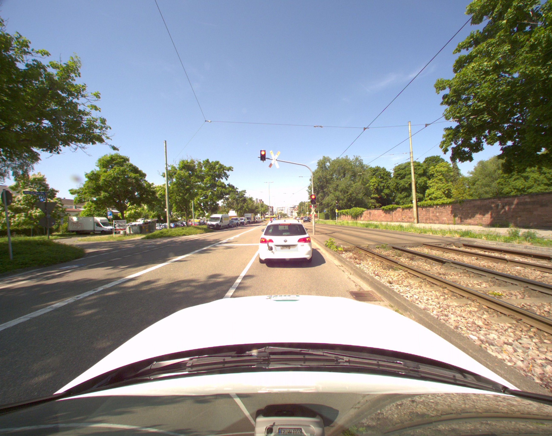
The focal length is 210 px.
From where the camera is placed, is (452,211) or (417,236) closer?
(417,236)

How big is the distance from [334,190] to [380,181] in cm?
3455

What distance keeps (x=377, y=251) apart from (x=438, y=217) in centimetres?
1532

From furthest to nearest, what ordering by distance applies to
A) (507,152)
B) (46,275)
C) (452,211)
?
(452,211) > (507,152) > (46,275)

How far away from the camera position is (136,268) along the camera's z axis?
21.8 ft

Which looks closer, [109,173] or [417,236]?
[417,236]

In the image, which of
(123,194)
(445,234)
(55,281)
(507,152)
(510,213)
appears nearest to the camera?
(55,281)

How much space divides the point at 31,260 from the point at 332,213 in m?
53.6

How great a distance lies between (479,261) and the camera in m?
6.38

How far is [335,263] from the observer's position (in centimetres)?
675

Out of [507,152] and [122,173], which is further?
[122,173]

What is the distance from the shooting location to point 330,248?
881 cm

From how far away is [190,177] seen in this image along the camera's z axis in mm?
27812

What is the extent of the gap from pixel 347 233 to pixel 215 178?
1099 inches

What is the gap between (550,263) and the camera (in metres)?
5.96

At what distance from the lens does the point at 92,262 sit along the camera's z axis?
342 inches

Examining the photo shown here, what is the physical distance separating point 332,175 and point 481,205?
146 ft

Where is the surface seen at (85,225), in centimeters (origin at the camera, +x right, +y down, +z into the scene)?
(-3373, 158, 3577)

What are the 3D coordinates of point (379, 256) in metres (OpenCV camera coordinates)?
(3.44, 1.35, 7.14)

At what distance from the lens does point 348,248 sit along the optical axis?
30.0 ft

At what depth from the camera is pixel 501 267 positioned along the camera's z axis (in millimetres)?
5415

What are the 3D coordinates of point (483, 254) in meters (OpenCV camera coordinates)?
(6.49, 1.20, 6.59)

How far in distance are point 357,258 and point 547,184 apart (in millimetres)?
70536
